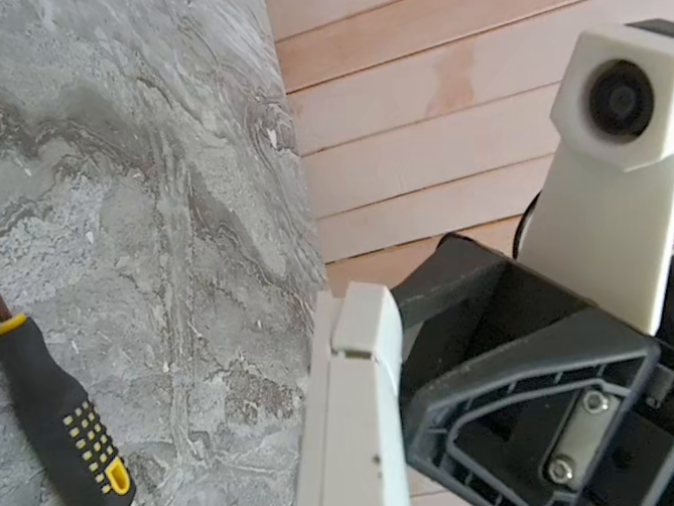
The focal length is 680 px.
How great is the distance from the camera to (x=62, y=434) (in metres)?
0.283

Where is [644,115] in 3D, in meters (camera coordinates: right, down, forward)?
(0.084, -0.034, 0.184)

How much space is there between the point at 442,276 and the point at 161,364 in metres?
0.244

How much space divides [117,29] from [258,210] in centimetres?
19.1

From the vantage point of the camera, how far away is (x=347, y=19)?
2.470 feet

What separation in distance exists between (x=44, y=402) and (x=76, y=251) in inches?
3.48

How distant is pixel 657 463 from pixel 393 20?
620mm

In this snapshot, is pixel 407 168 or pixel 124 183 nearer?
pixel 124 183

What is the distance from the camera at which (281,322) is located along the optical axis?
0.577m

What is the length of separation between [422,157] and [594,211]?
0.553 metres

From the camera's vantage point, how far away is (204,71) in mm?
535

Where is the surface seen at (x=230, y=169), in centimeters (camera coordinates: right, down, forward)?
(-8.4, -6.0, 54.8)

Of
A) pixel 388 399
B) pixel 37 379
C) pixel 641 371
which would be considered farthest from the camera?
pixel 37 379

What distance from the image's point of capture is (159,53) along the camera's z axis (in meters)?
0.475

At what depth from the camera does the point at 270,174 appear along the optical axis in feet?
2.064

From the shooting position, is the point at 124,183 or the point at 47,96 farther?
the point at 124,183

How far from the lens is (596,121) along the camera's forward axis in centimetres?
19.3

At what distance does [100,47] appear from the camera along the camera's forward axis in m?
0.410

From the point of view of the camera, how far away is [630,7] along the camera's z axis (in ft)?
2.255

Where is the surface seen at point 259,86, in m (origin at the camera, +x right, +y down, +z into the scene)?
(-0.072, -0.143, 0.648)

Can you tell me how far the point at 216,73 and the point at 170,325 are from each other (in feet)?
0.745

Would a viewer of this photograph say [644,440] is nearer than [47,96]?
Yes

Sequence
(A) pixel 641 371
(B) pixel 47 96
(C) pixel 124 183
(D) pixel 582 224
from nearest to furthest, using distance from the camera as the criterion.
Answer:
(A) pixel 641 371, (D) pixel 582 224, (B) pixel 47 96, (C) pixel 124 183
